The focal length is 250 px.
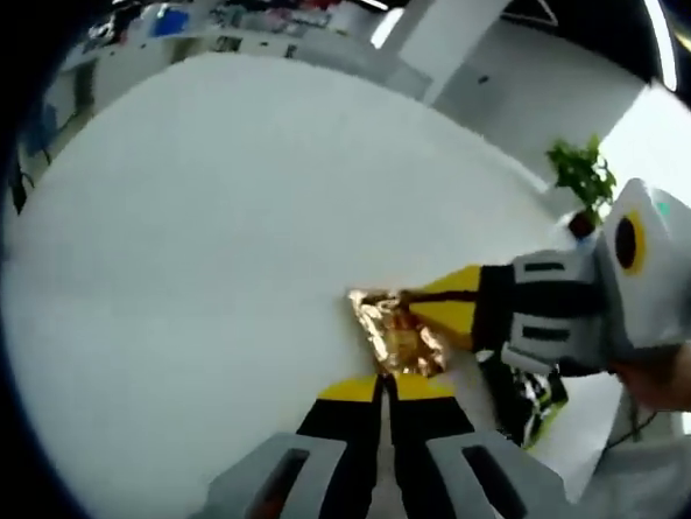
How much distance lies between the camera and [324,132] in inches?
11.53

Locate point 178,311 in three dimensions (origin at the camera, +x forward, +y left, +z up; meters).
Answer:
(0.108, 0.090, -0.026)

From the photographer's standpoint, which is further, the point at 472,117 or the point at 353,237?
the point at 472,117

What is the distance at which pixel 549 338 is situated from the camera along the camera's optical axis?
0.09 meters

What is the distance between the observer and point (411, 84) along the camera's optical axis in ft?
4.72

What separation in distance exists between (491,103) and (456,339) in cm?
306.9

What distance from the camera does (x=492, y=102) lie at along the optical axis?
2021mm

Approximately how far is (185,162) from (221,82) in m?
0.30

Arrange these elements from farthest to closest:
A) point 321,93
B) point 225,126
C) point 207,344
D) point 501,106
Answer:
point 501,106 → point 321,93 → point 225,126 → point 207,344

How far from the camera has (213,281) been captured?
0.13 metres

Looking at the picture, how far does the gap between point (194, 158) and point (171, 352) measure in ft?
0.56

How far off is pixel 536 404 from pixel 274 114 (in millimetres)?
431

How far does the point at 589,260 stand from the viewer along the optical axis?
0.298 feet

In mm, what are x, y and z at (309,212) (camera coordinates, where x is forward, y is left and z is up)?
(187, 28, 36)

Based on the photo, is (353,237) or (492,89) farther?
(492,89)

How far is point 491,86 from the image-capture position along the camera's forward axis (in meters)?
1.97

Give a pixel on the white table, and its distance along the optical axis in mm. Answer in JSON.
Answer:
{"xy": [214, 238], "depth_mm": 143}

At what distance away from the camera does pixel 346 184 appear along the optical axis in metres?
0.23

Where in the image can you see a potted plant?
(583, 176)

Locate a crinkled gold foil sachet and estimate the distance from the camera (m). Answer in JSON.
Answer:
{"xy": [403, 337], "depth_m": 0.140}
